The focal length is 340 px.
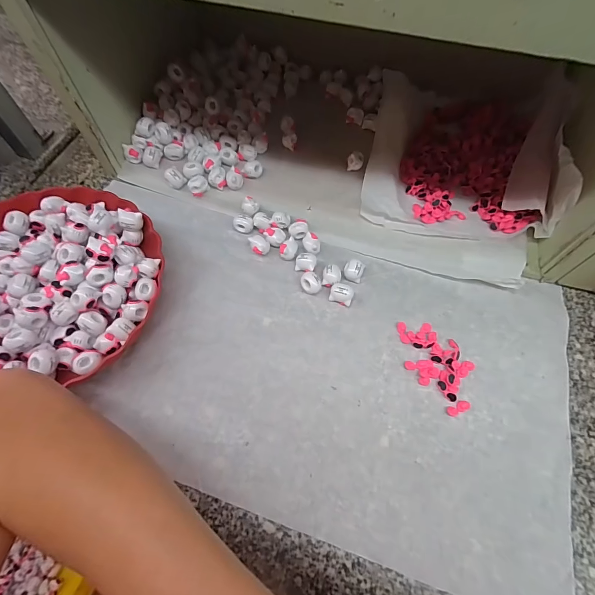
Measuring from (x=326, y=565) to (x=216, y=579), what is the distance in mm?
161

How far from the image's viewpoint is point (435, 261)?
41.0 cm

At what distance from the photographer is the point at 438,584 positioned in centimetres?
27.6

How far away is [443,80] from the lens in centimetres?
51.5

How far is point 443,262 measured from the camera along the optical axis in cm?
40.9

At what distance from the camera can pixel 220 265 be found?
15.98 inches

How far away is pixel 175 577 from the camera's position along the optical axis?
0.160 m

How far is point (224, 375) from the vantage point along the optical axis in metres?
0.346

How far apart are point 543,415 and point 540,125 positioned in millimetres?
354

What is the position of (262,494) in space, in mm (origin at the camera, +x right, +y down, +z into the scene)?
(-31, 175, 301)

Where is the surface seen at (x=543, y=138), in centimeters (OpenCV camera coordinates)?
(30.7, -19.8, 42.1)

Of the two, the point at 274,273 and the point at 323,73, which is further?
the point at 323,73

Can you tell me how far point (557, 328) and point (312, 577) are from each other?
0.353 m

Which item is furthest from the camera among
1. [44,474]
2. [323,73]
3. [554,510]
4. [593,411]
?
[323,73]

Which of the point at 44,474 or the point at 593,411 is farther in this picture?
the point at 593,411

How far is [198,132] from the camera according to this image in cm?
46.6

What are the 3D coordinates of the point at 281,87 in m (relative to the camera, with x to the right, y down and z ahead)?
(-0.025, -0.330, 0.530)

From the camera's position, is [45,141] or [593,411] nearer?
[593,411]

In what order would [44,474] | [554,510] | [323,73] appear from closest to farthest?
[44,474], [554,510], [323,73]

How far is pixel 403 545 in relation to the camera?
0.288 meters

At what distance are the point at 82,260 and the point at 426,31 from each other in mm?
369

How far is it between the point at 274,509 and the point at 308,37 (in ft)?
2.092

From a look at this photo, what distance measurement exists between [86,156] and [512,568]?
0.684 meters
